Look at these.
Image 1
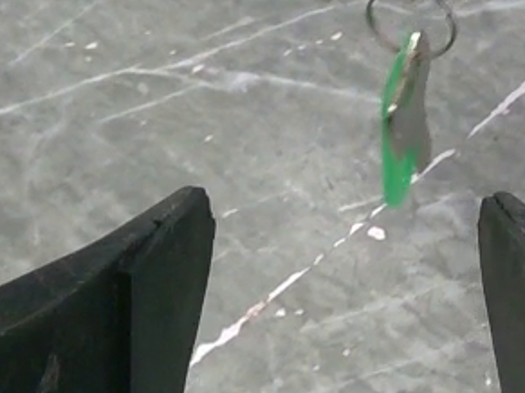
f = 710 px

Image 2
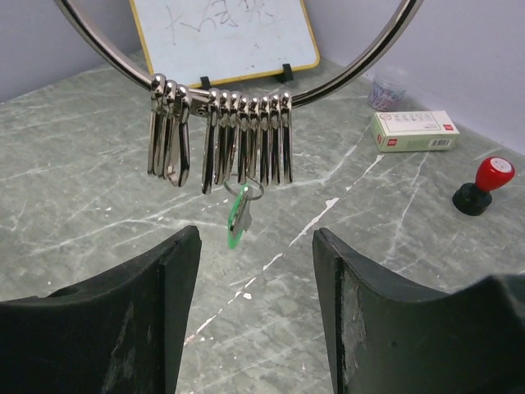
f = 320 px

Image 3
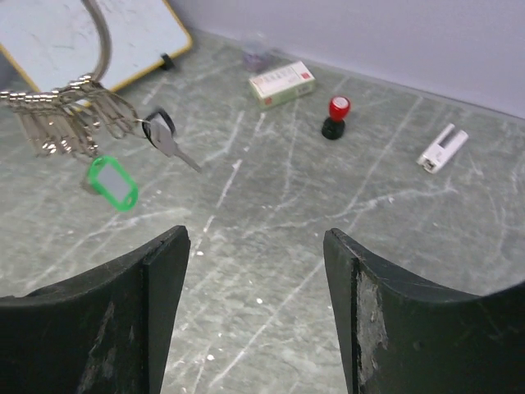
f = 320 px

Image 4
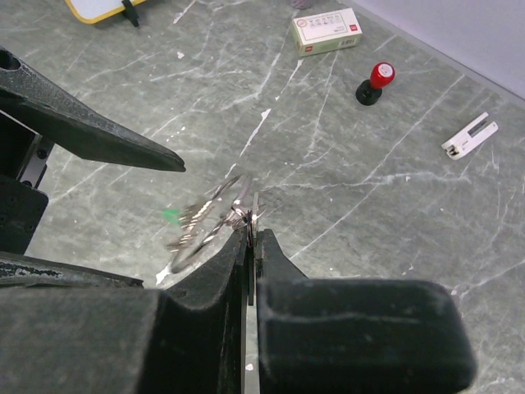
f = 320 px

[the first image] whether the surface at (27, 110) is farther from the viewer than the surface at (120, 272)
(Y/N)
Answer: Y
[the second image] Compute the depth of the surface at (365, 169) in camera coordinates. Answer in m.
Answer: I'd say 0.461 metres.
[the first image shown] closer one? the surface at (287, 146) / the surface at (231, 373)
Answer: The surface at (231, 373) is in front.
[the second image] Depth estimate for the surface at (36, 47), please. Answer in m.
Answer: It's about 0.531 metres away.
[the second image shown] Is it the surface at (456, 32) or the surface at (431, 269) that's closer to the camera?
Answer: The surface at (431, 269) is closer to the camera.
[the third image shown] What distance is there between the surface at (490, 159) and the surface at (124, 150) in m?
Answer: Roughly 0.648 metres.
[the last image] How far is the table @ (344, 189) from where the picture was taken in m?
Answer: About 0.525 metres.
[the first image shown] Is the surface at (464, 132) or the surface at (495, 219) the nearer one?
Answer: That would be the surface at (495, 219).
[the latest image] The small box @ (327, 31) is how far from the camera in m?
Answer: The camera is 0.550 metres from the small box @ (327, 31).
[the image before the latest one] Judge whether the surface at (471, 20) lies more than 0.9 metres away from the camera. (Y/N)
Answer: N
